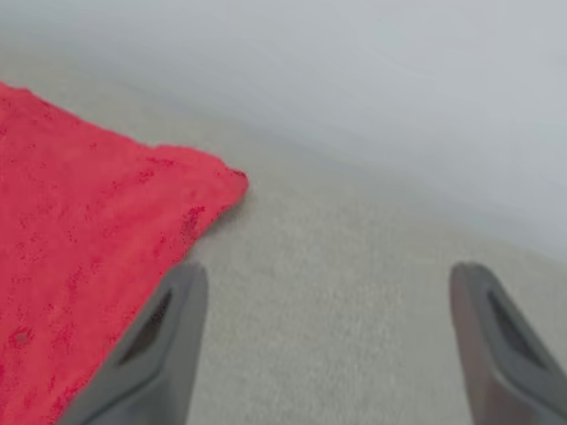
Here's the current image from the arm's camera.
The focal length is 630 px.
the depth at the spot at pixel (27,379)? 29.3 cm
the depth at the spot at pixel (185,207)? 38.9 cm
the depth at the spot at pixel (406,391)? 32.9 cm
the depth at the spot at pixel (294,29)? 58.4 cm
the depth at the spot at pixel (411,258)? 40.6 cm
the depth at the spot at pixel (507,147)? 57.9 cm
